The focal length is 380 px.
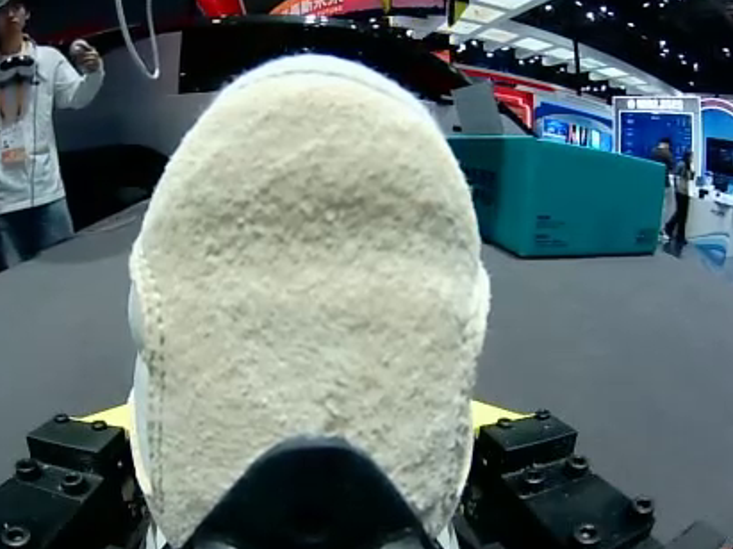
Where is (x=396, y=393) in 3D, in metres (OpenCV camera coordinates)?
(0.005, 0.019, 0.058)

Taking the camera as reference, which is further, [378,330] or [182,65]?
[182,65]

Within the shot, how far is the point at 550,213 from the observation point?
1.348 feet

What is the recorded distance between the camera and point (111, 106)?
2046mm

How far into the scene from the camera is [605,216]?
430 mm

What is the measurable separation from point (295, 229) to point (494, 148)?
1.542 ft

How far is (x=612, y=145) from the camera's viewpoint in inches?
219.56

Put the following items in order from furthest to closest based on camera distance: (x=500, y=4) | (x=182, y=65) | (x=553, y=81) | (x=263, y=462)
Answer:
(x=553, y=81) > (x=500, y=4) > (x=182, y=65) > (x=263, y=462)

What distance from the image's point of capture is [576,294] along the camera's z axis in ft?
1.04

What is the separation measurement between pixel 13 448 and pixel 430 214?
0.608 feet

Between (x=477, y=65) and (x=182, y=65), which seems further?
(x=477, y=65)

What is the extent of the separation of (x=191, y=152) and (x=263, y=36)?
2.81 m

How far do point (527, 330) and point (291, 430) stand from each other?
0.767 feet

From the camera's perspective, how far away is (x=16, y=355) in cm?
15.8

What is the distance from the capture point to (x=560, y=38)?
17.497ft

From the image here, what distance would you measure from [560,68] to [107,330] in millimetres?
7670

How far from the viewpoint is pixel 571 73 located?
18.508ft

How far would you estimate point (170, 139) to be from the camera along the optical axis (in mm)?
2218

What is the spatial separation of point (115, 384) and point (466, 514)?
0.17 m

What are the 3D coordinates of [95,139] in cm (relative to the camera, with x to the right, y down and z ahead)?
(-190.8, -97.8, 207.2)

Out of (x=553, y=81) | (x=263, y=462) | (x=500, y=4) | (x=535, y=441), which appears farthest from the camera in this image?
(x=553, y=81)

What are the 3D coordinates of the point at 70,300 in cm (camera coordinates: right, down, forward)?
(-24.4, 2.4, 24.4)

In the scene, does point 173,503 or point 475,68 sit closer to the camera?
point 173,503
